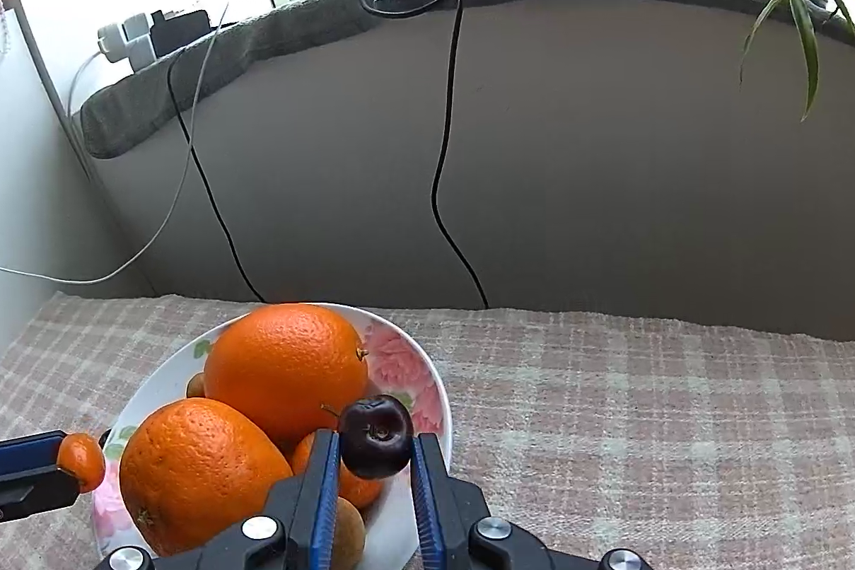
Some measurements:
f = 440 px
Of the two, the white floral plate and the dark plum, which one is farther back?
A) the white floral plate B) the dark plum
A) the white floral plate

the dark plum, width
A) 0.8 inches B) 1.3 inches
A) 0.8 inches

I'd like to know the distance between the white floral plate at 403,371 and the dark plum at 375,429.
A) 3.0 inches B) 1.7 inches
A) 3.0 inches

